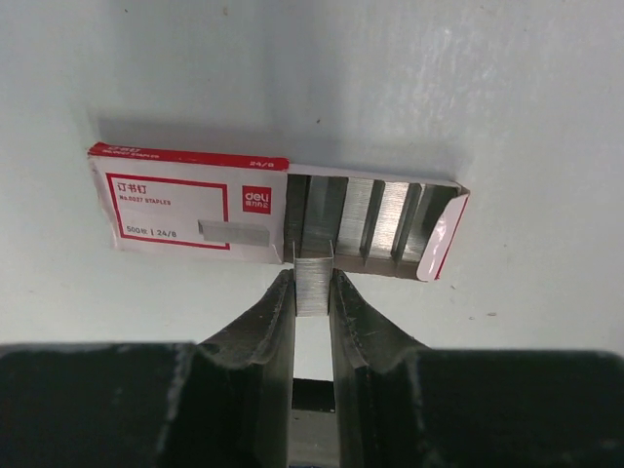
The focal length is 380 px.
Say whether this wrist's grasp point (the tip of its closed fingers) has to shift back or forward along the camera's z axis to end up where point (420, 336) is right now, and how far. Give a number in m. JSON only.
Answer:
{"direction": "forward", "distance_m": 0.028}

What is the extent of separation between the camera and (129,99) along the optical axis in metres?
0.126

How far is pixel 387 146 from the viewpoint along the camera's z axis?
13.0 cm

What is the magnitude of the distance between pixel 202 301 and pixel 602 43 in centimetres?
17.2

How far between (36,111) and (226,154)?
0.067 m

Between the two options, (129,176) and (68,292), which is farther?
(68,292)

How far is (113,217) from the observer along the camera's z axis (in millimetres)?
138

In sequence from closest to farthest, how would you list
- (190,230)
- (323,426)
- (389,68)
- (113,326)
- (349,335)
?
(349,335) → (389,68) → (190,230) → (113,326) → (323,426)

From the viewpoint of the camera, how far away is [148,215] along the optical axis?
5.35 inches

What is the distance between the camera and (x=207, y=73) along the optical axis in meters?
0.120

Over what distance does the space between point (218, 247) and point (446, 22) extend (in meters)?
0.104

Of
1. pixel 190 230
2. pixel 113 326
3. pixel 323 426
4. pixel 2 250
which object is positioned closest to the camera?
pixel 190 230

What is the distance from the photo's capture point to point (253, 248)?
0.461 ft

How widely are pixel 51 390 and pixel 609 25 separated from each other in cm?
15.0

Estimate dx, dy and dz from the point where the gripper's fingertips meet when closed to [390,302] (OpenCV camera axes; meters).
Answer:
(0.033, 0.012, 0.017)

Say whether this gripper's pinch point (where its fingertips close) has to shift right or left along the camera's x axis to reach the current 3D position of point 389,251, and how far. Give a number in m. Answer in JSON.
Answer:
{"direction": "right", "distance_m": 0.029}

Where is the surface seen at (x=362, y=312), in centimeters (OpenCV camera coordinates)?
(1.2, 2.0, 9.9)

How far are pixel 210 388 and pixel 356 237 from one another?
0.355 feet

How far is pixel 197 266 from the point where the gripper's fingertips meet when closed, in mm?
51

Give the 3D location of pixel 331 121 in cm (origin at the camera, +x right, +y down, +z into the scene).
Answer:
(0.5, -3.8, 12.6)

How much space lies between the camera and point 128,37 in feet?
0.380

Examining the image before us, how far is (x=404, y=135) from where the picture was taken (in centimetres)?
12.7

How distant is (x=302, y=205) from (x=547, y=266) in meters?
0.102

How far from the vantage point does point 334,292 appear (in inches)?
4.67

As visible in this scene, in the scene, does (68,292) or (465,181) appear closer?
(465,181)

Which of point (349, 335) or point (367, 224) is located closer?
point (349, 335)

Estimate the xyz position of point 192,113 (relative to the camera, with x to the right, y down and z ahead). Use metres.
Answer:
(-0.042, -0.041, 0.127)
